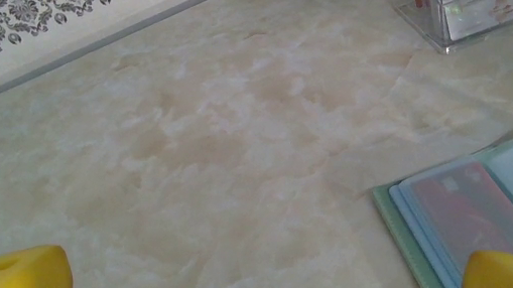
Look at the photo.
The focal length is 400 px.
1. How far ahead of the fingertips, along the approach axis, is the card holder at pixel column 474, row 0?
12.5 in.
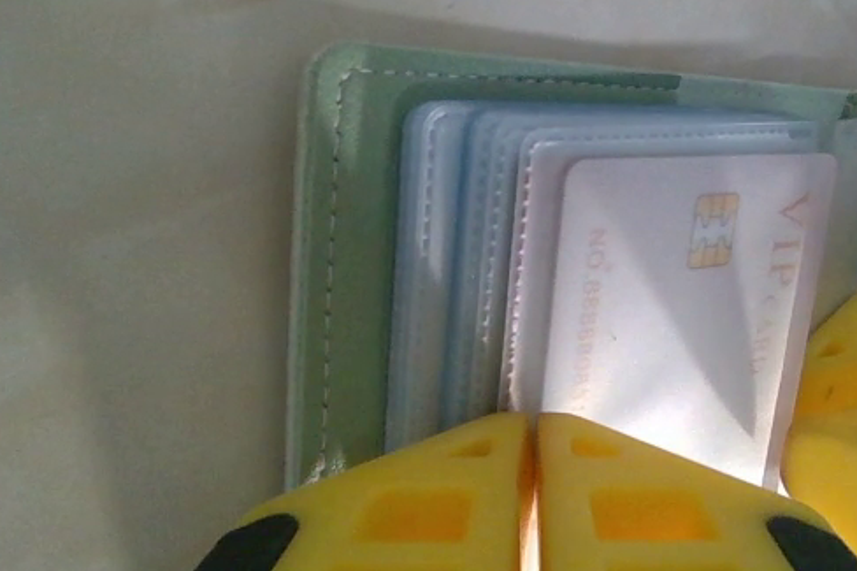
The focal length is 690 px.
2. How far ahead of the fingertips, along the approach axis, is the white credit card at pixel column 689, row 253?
0.6 in.
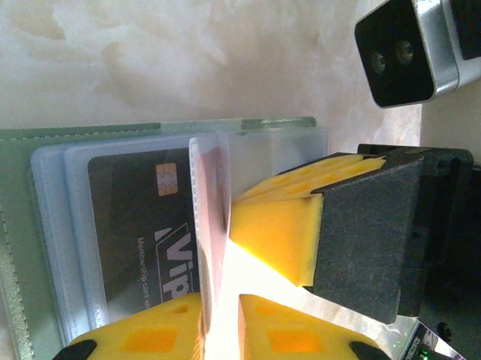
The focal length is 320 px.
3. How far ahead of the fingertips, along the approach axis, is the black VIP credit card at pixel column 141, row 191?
0.9 in.
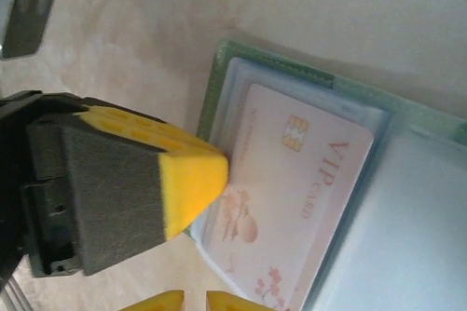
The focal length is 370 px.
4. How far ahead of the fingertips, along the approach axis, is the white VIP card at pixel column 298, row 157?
2.0 in.
